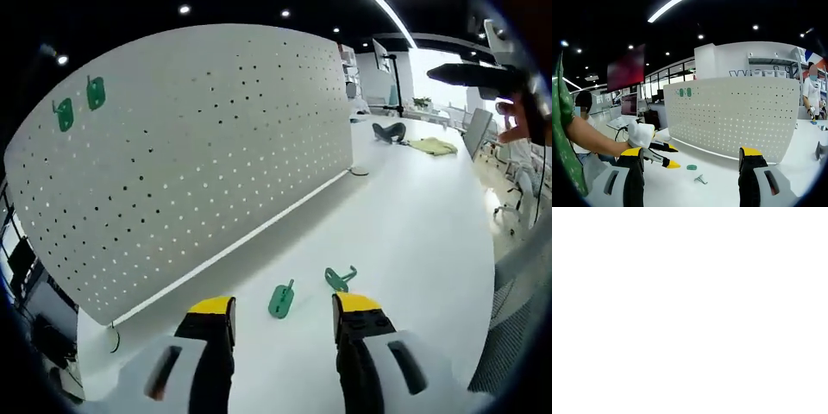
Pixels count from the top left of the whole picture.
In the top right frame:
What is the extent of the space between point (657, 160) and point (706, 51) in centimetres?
298.1

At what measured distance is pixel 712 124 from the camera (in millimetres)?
394

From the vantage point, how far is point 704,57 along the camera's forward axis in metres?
2.566

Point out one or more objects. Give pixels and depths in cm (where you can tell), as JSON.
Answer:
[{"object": "pegboard", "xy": [737, 116], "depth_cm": 32.1}, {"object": "person", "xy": [813, 95]}, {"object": "loose hook", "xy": [701, 179], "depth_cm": 26.3}]

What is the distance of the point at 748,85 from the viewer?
272 mm

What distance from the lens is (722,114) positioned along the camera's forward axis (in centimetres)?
35.9

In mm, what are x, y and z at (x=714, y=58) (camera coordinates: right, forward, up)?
(698, 2394, 1464)

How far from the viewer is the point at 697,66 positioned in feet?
9.144

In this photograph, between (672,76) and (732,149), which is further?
(672,76)

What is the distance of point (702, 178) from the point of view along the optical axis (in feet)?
0.886

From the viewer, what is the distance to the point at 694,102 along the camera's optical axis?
0.432m

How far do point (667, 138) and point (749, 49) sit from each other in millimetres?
2964

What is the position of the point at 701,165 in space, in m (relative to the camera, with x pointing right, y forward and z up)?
(0.045, 0.347, -0.263)

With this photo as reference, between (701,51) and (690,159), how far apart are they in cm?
301.4

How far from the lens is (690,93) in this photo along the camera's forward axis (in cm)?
43.7

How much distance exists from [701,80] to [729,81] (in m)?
0.121

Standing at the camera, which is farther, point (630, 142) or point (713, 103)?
point (713, 103)

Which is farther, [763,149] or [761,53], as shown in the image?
[761,53]
